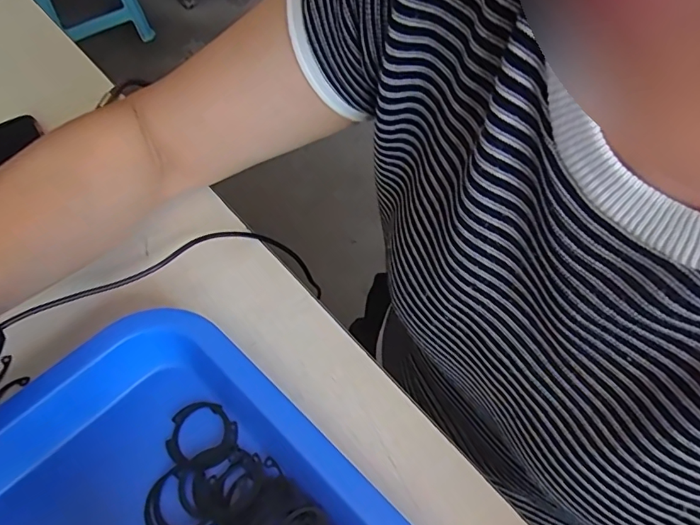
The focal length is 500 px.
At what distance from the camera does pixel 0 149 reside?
1.337 ft

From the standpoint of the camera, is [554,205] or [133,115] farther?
[133,115]

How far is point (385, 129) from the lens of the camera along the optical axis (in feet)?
0.850

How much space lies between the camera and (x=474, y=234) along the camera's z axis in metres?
0.222

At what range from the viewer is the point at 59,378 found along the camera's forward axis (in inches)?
10.57

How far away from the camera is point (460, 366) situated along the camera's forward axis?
0.900 ft

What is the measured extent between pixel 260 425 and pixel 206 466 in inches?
1.39

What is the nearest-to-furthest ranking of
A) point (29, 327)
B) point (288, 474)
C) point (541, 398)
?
point (541, 398)
point (288, 474)
point (29, 327)

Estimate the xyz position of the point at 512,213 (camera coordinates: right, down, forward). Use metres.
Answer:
(0.069, -0.021, 0.211)

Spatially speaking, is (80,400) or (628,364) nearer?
(628,364)

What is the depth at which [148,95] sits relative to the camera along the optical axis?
31.8 centimetres

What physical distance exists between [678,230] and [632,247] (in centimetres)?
1.8

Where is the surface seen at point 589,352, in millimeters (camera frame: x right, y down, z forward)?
(97, 36, 201)

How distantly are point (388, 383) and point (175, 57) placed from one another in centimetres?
187.6

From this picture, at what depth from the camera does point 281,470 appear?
270 mm

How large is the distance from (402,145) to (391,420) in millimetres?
157

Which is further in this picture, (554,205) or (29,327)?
(29,327)

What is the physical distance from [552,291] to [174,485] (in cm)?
21.6

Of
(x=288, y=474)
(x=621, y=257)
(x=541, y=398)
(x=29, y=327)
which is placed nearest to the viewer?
(x=621, y=257)

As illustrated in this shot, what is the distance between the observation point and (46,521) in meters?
0.263

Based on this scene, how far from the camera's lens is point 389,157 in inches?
10.99

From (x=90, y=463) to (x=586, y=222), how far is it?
280mm

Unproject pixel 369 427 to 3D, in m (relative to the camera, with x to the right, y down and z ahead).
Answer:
(0.011, 0.095, 0.289)
